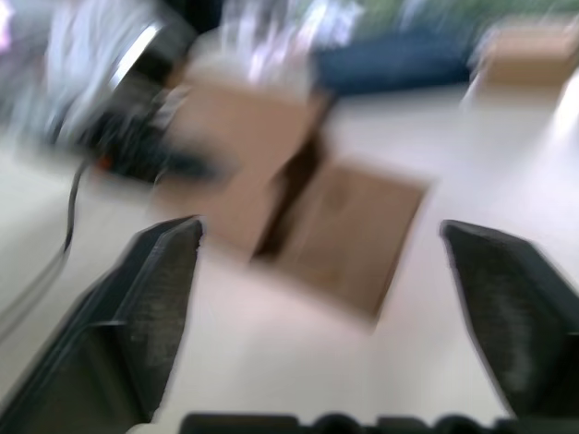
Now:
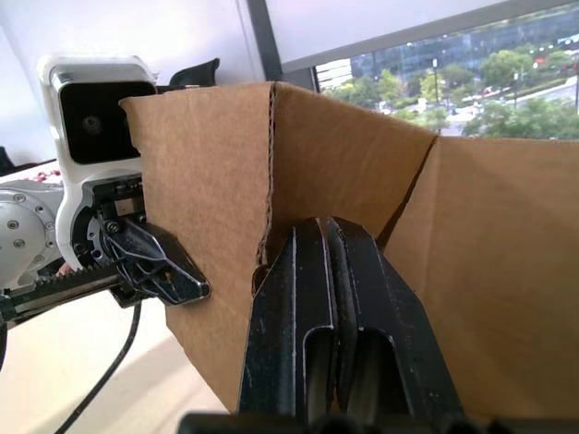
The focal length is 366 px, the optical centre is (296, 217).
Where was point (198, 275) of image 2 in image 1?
moved
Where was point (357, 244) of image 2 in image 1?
on the gripper
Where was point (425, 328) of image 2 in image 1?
on the gripper
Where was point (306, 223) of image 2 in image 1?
on the gripper
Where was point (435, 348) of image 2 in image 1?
on the gripper
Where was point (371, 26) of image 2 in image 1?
out of view
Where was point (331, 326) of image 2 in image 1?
on the gripper
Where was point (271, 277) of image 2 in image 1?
on the gripper
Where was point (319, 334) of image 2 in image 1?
on the gripper
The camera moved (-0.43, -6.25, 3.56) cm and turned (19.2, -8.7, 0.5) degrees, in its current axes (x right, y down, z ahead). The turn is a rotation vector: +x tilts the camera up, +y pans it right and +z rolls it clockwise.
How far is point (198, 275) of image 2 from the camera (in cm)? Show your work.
Match in image 1: it moved, so can't triangulate
Depth ≈ 11.9 cm
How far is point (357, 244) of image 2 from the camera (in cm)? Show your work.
Match in image 1: it moves with the camera, so can't triangulate
Depth ≈ 7.9 cm
